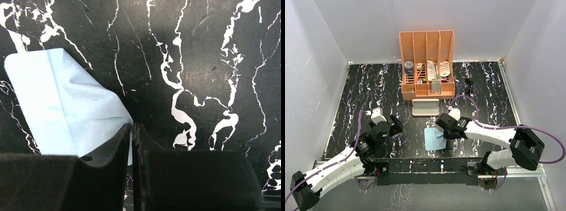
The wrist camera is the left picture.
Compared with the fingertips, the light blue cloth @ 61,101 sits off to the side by 7.3 centimetres to the left.
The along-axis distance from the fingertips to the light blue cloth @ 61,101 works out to 3.6 centimetres.
